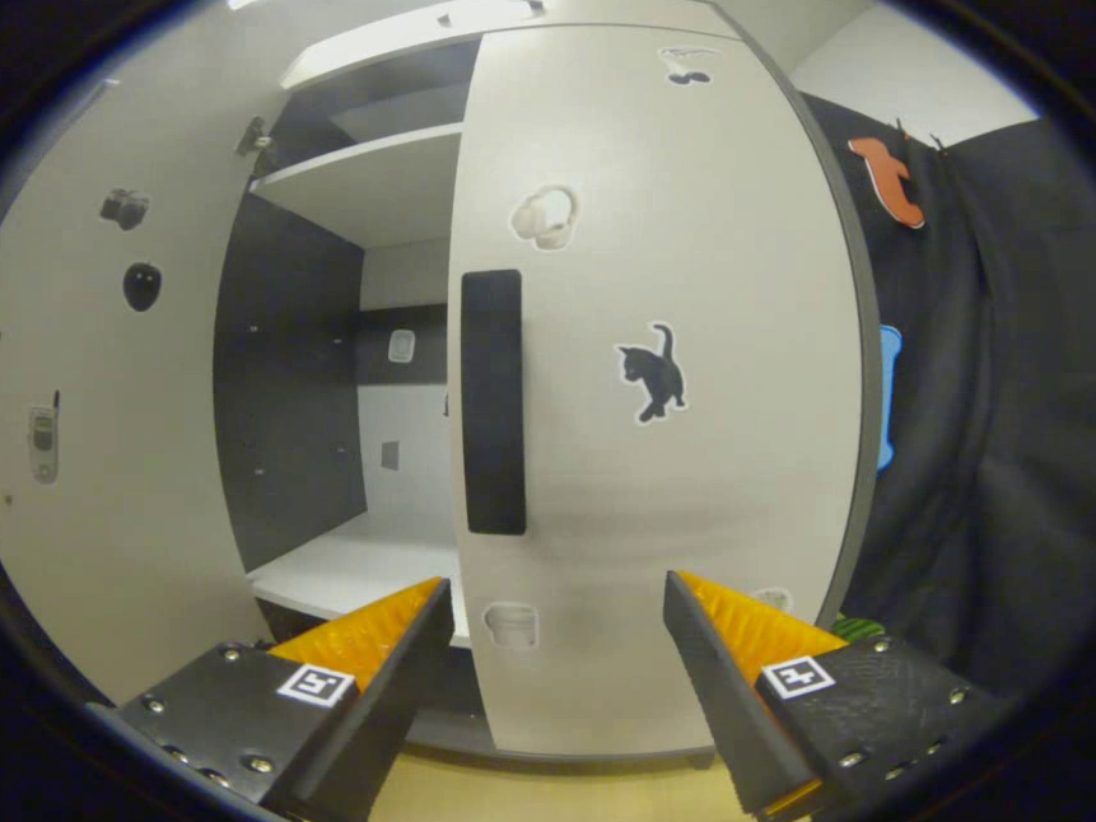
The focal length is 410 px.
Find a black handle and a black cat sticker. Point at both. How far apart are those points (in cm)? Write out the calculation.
Black handle: at (493, 401), depth ≈ 18.7 cm
Black cat sticker: at (653, 372), depth ≈ 21.1 cm
Offset in the image plane ≈ 8.4 cm
Depth offset = 21.1 - 18.7 = 2.4 cm
Straight-line distance = √(offset in the image plane² + depth offset²) = √(8.4² + 2.4²) = 8.7 cm
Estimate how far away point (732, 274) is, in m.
0.202
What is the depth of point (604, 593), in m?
0.225
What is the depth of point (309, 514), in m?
0.413
